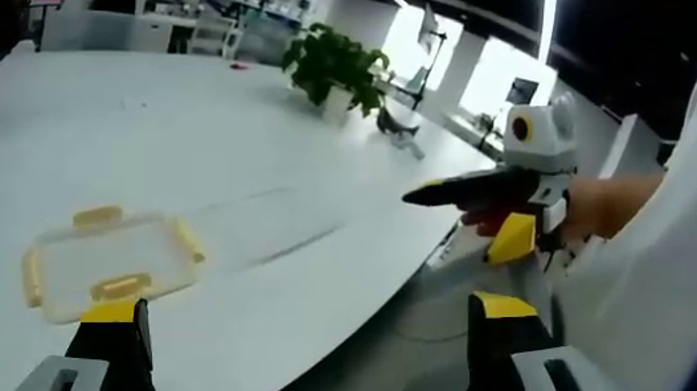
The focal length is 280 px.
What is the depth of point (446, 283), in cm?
31.0
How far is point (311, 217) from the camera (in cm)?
42.5
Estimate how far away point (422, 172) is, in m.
0.809
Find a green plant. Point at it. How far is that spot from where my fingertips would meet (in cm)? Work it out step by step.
Where the fingertips would meet: at (304, 278), depth ≈ 12.4 cm
Green plant: at (331, 60), depth ≈ 78.7 cm
Ahead = object depth - fingertip depth = 78.7 - 12.4 = 66.3 cm
Right of the fingertips ≈ 6.5 cm
Down from the fingertips ≈ -37.8 cm
Straight-line distance = sqrt(ahead^2 + right^2 + down^2) = sqrt(66.3^2 + 6.5^2 + (-37.8)^2) = 76.6 cm
